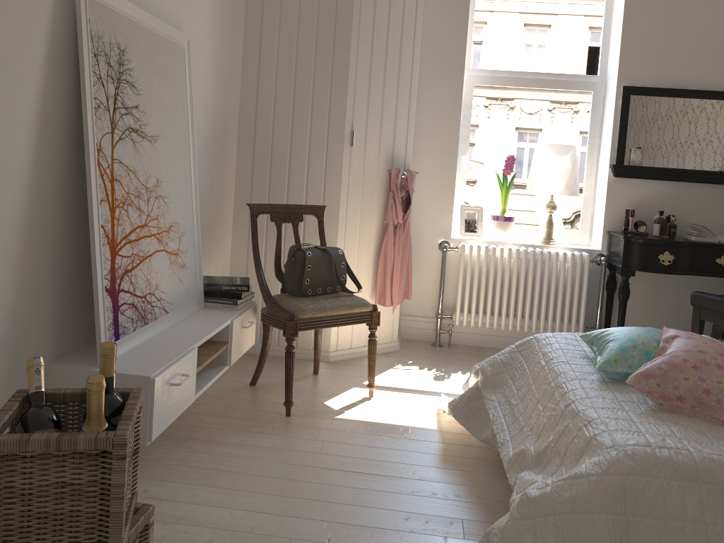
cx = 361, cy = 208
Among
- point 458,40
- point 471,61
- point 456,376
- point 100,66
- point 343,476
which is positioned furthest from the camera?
point 471,61

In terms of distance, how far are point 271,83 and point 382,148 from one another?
73 centimetres

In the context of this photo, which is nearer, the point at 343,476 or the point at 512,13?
the point at 343,476

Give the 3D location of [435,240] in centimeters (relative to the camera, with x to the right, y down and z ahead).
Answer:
(48, 21, 408)

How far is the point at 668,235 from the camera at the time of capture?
12.4 feet

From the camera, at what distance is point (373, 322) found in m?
2.99

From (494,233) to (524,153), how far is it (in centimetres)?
61

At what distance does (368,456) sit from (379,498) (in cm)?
31

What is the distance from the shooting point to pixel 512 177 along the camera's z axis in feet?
13.3

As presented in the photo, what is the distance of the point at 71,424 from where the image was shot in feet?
4.76

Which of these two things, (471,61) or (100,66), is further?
(471,61)

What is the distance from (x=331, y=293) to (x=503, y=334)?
1.55 m

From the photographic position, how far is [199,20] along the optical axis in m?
2.83

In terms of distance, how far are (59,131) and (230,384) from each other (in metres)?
1.65

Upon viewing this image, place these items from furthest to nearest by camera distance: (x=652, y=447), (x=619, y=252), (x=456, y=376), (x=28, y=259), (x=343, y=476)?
(x=619, y=252) → (x=456, y=376) → (x=343, y=476) → (x=28, y=259) → (x=652, y=447)

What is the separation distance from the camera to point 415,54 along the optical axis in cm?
373

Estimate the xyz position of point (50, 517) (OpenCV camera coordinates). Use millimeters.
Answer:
(-608, 603, 1217)

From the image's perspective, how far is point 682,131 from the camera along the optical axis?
3.88 meters

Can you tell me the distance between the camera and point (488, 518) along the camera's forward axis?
2015 mm

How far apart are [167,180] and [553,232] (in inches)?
109

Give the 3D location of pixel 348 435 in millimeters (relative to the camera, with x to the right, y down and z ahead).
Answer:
(-57, 934, 2565)

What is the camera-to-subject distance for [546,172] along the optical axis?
3.94 m

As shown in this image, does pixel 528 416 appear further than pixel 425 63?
No
